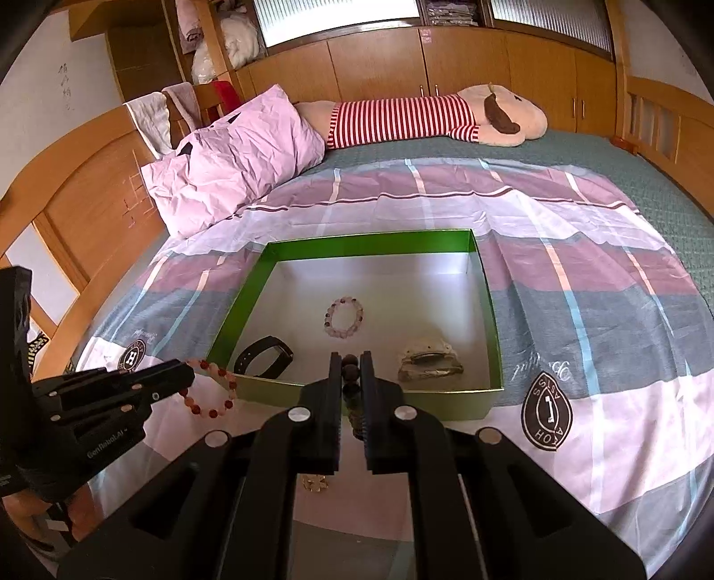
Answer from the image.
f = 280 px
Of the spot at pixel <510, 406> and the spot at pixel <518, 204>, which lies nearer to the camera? the spot at pixel <510, 406>
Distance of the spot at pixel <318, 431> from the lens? 2.9in
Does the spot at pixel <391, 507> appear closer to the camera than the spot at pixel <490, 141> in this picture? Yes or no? yes
